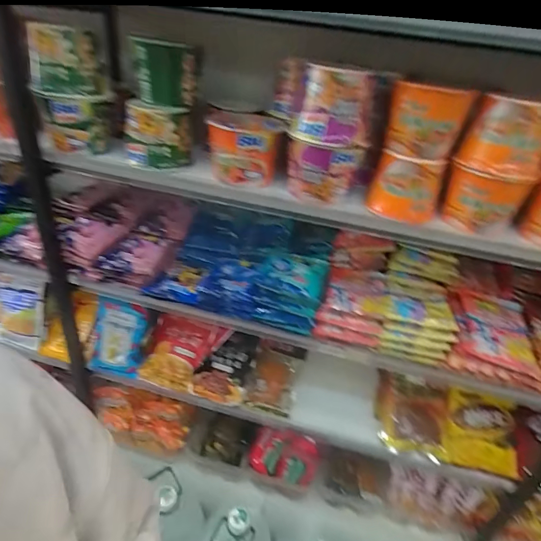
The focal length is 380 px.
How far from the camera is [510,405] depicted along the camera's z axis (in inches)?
38.32

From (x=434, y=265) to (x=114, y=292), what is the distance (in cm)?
74.1

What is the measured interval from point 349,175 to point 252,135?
182 millimetres

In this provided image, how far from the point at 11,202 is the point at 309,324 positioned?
3.055ft

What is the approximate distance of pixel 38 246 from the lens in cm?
91.2

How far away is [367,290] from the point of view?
811 millimetres

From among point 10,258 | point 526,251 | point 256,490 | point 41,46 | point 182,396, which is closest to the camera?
point 526,251

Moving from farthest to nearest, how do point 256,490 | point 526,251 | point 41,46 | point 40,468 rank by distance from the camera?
point 256,490
point 41,46
point 526,251
point 40,468

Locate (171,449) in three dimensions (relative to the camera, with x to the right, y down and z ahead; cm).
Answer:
(-29.9, 54.2, 115.6)

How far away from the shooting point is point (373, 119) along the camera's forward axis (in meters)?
0.655

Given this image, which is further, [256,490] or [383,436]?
[256,490]

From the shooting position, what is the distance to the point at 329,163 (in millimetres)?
651

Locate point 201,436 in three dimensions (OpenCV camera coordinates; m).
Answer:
(-0.223, 0.531, 1.225)

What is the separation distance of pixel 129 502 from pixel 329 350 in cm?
60.2

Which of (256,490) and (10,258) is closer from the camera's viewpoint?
(10,258)

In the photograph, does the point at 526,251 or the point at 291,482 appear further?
the point at 291,482

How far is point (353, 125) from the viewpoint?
0.610 metres

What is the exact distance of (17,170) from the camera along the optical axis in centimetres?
114.5

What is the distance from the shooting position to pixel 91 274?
90.1cm

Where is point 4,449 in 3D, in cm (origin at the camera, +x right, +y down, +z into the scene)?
(-11.5, 7.8, 16.5)

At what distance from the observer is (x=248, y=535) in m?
1.052

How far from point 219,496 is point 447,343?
3.069 ft

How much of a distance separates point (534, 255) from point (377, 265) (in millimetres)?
293
